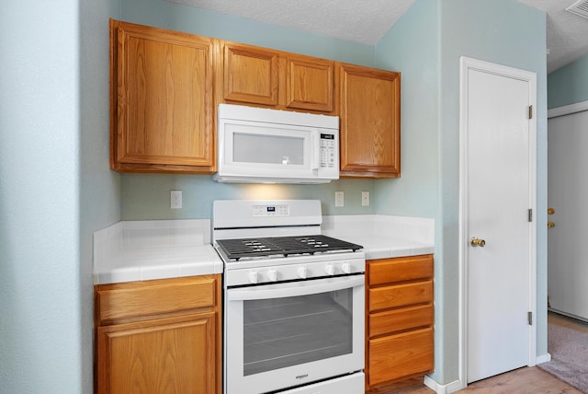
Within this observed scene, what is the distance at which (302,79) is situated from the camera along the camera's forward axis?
202cm

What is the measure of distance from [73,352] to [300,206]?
1.53m

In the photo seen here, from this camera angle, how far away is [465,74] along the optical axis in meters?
2.02

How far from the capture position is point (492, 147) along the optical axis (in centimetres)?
212

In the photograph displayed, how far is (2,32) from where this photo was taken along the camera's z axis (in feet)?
3.49

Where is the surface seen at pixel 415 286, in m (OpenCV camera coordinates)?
(0.78, 0.58, 1.93)

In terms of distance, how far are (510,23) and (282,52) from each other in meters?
1.71

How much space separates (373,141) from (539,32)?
5.13 ft

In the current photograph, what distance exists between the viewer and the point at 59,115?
44.2 inches

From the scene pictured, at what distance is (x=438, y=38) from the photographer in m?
1.96

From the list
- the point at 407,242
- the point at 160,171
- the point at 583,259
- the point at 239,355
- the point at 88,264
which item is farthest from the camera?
the point at 583,259

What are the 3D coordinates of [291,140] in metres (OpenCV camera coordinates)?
(-0.02, -0.37, 1.96)

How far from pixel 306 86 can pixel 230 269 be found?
1.29 m

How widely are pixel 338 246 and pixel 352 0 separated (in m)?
1.73

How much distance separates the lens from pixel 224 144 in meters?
1.79

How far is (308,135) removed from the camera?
1.99 m

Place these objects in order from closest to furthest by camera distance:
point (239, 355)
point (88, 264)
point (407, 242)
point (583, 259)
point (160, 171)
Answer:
1. point (88, 264)
2. point (239, 355)
3. point (160, 171)
4. point (407, 242)
5. point (583, 259)

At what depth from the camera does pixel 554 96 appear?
3238 mm

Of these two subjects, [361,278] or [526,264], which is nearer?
[361,278]

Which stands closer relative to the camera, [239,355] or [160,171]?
[239,355]

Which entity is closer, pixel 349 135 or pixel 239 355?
pixel 239 355

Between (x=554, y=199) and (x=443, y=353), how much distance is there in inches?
96.9

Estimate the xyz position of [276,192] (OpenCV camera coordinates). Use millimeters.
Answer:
(-136, -31, 2281)
